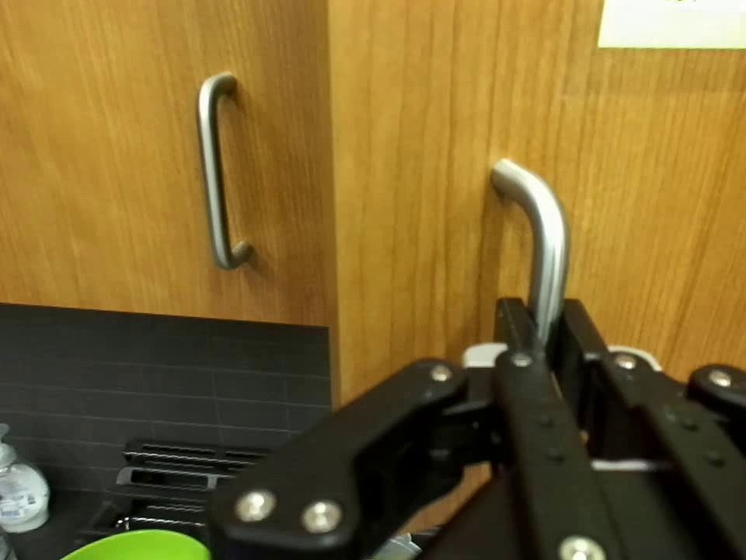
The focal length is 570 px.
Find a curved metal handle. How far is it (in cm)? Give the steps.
Pixel: (515, 181)
Edges: (517, 164), (561, 312)
Size in the image = √((561 - 517)² + (312 - 164)²) = 154 px
Physical size ≈ 4.5 cm
Distance from the camera = focal length · physical size / size in the image = 570 · 4.5 / 154 = 16.7 cm
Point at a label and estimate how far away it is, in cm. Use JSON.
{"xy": [643, 24], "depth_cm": 15.9}
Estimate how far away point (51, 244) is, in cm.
34.1
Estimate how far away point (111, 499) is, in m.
0.732
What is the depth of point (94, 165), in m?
0.315
